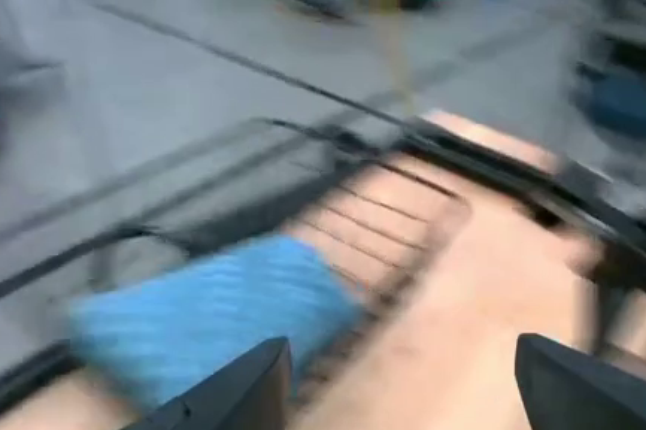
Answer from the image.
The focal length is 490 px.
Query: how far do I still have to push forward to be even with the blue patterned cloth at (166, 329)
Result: 0.183 m.
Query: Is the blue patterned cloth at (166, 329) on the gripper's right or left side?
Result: Left.
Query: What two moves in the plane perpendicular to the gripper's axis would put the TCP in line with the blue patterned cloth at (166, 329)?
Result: 0.137 m left, 0.090 m down.
